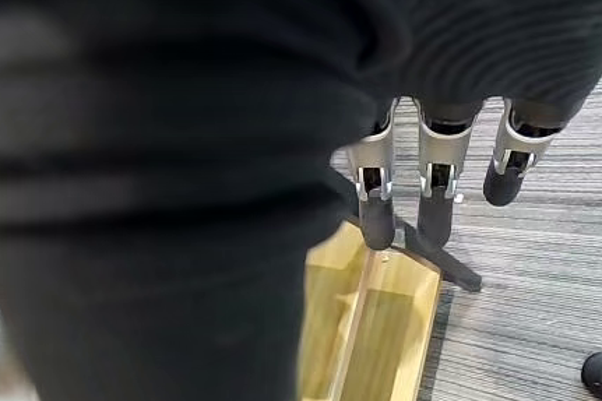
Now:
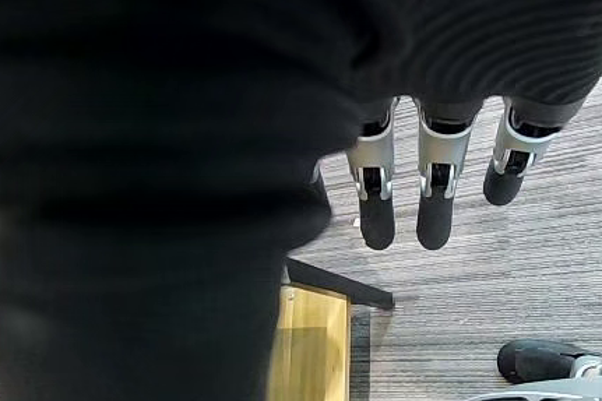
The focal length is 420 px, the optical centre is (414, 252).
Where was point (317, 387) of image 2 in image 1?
[394, 353]
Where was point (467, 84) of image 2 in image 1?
on the gripper
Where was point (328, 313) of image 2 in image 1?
[419, 283]
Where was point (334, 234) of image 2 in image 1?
hidden
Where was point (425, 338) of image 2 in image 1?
[506, 330]
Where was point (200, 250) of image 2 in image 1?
on the gripper
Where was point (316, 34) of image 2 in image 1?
on the gripper
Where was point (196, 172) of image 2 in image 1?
on the gripper
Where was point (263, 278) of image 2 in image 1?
on the gripper
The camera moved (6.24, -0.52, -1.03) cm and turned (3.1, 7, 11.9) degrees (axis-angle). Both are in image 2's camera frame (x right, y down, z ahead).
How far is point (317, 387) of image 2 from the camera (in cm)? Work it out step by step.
Match in image 1: (394, 353)
Lens distortion: small
Without the rotation = (394, 353) rotated by (-3.1, -7, -11.9) degrees = (366, 386)
Parallax in x = 366 - 317 = 49 px
Pixels from centre = 366 - 414 = -48 px
Depth = (focal length · move right - pixels from centre · move ahead) / parallax = (420 · 6.24 - (-48) · (-1.03)) / 49 = (2620.8 - 49.44) / 49 = 2571.36 / 49 = 52.5 cm
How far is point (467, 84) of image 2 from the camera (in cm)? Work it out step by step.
Match in image 1: it moves with the camera, so can't triangulate
Depth by eye ≈ 7.4 cm
